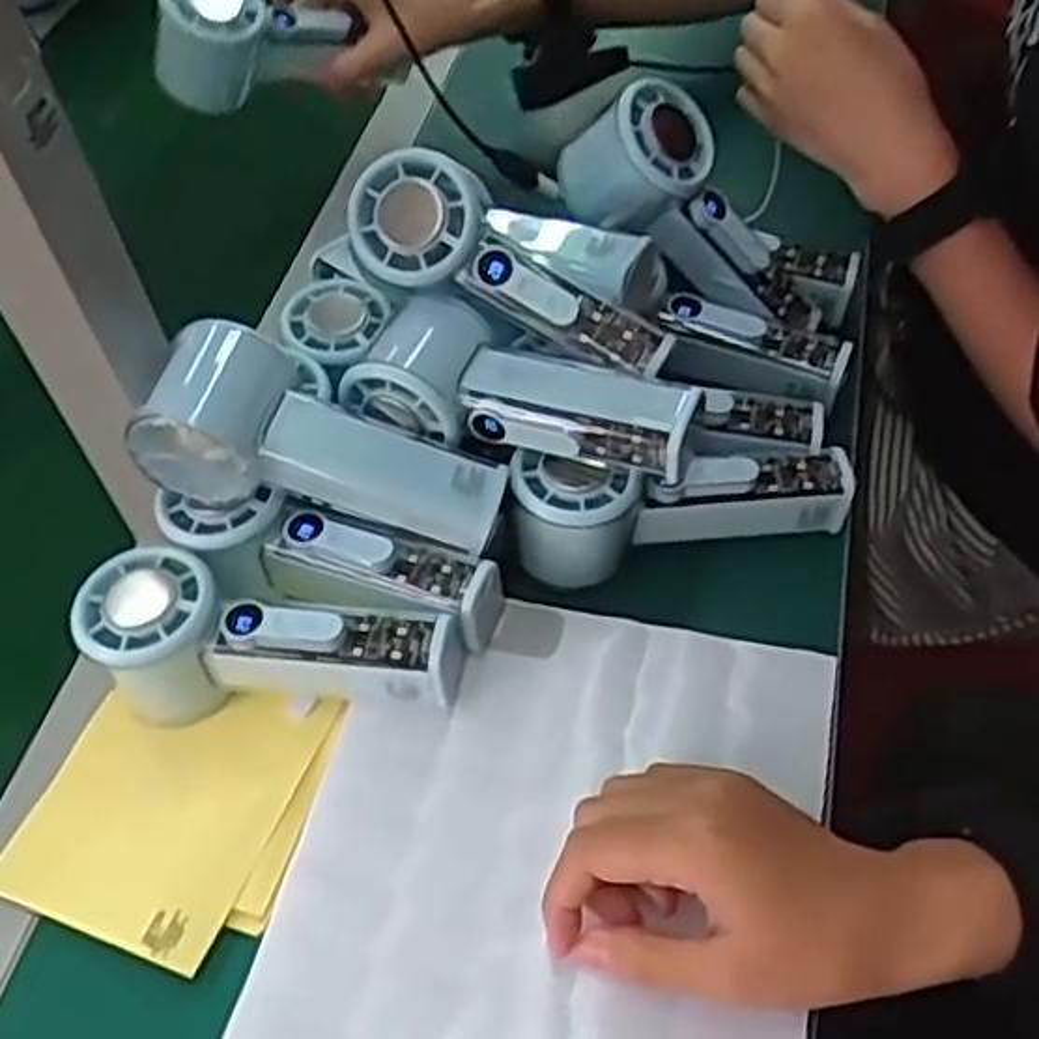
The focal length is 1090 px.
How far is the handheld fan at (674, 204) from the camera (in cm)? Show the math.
Endpoints: (650, 77), (798, 328)
Real span ≈ 15.1 cm
Apparent span = √((798 - 650)² + (328 - 77)²) = 291 px
Distance from the camera = focal length × real span / apparent span = 1090 × 15.1 / 291 = 56.6 cm
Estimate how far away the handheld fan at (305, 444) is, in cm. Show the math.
Endpoints: (159, 378), (478, 555)
Real span ≈ 15.4 cm
Apparent span = √((478 - 159)² + (555 - 378)²) = 365 px
Distance from the camera = focal length × real span / apparent span = 1090 × 15.4 / 365 = 46.0 cm
